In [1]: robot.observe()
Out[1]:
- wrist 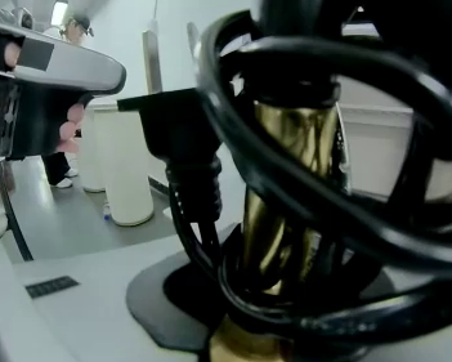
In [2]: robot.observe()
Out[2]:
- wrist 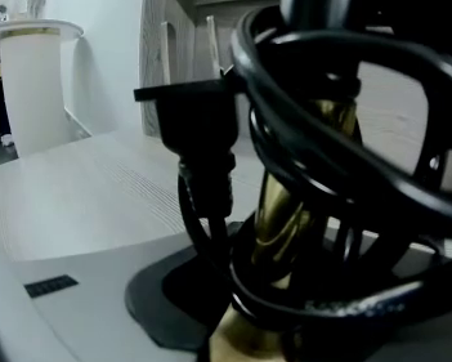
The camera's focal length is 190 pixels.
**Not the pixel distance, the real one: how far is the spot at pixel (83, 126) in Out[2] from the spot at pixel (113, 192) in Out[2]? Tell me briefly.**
Around 57.9 inches, point to point.

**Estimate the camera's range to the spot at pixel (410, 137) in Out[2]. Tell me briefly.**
About 8.5 inches from the camera.

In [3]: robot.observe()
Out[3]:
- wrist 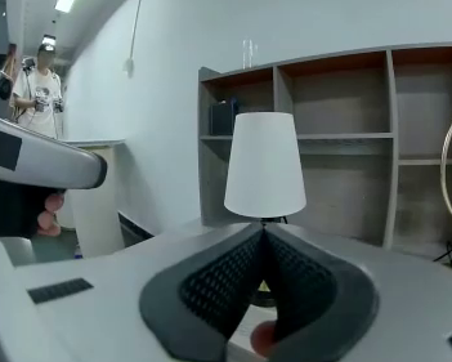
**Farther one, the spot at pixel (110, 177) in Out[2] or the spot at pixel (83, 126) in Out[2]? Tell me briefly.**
My answer is the spot at pixel (83, 126) in Out[2].

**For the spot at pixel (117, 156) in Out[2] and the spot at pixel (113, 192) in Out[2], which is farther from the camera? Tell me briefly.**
The spot at pixel (117, 156) in Out[2].

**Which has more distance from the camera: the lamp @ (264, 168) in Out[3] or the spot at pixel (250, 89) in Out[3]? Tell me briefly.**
Farther: the spot at pixel (250, 89) in Out[3]

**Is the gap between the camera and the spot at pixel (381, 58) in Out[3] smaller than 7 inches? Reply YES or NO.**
NO

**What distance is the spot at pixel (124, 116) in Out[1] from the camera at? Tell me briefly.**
Roughly 40.9 inches.

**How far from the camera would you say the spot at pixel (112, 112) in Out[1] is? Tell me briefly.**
39.0 inches or so.

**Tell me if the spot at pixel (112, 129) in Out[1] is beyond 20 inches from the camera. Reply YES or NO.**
YES

